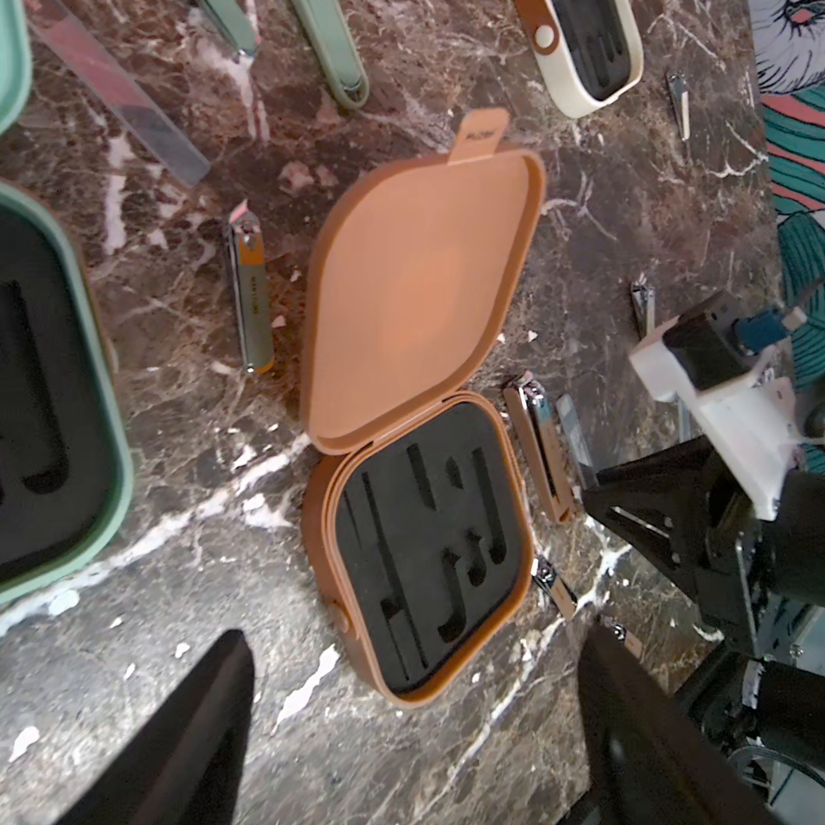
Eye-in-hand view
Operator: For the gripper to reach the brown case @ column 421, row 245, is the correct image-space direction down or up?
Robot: up
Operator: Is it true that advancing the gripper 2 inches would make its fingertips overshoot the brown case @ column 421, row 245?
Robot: no
